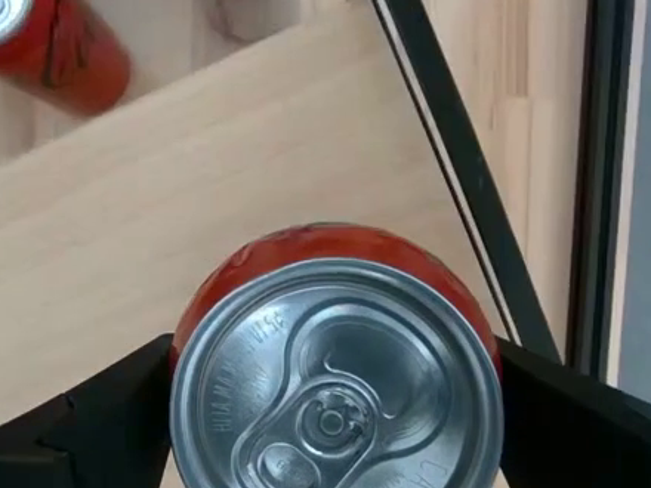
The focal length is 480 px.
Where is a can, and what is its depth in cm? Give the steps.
Position in the image: (338, 405)
Opposite edges: (175, 377), (499, 377)
Size in pixels = 499 - 175 = 324 px
True size ≈ 5.5 cm
Distance = focal length · true size / size in pixels = 480 · 5.5 / 324 = 8.1 cm
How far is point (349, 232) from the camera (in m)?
0.088
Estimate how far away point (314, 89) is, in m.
0.191
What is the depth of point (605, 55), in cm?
31.8
